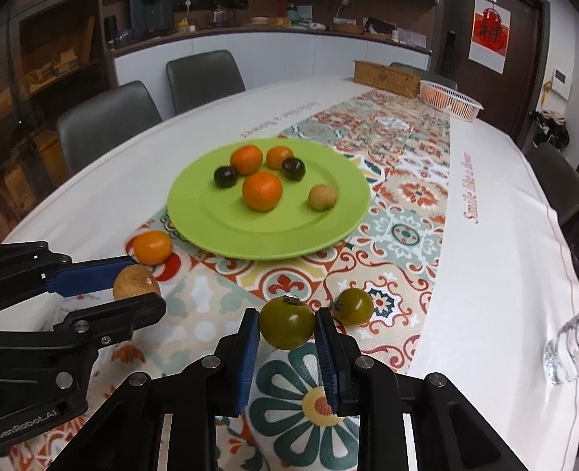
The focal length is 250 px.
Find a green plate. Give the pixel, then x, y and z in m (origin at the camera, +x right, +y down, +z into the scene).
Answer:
(210, 228), at (-0.072, -0.007, 0.222)

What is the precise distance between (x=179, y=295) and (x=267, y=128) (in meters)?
0.347

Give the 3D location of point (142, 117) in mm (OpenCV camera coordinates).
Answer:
(-524, -432, 707)

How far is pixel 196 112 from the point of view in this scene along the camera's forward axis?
52.9 centimetres

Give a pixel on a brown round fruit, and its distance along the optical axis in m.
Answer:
(135, 281), 0.108 m

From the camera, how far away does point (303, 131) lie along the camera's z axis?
0.420 meters

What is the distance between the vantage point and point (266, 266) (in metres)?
0.211

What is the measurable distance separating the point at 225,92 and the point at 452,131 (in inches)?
37.92

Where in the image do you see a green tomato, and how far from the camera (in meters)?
(287, 322), 0.107 meters

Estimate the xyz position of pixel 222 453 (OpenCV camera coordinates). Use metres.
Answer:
(-0.042, 0.134, 0.105)

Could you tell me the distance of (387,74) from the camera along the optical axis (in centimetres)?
75.1

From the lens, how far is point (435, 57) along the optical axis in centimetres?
131.9

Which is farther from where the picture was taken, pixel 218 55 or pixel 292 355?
pixel 218 55

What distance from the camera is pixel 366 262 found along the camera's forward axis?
215mm

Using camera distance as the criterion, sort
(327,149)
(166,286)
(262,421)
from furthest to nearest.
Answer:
(327,149), (166,286), (262,421)

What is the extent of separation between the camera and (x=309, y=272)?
207 mm

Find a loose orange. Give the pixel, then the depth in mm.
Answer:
[152, 246], 194 mm

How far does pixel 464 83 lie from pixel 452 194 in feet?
6.985

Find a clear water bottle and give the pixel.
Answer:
[574,345]

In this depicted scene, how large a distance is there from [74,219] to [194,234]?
0.234 m

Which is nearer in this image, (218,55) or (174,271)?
(174,271)

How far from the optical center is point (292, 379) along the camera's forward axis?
5.70 inches
